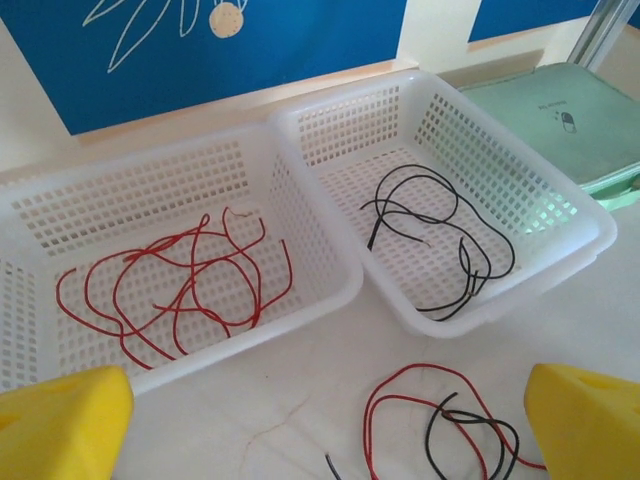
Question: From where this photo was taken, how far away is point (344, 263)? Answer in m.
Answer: approx. 0.359 metres

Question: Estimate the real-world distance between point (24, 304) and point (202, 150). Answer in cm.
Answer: approx. 24.8 centimetres

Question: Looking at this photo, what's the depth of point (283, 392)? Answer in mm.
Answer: approx. 392 millimetres

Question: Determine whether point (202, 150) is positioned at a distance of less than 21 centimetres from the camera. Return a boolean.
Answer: false

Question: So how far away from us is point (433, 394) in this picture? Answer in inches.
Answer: approx. 15.6 inches

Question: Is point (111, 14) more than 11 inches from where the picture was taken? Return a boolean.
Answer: true

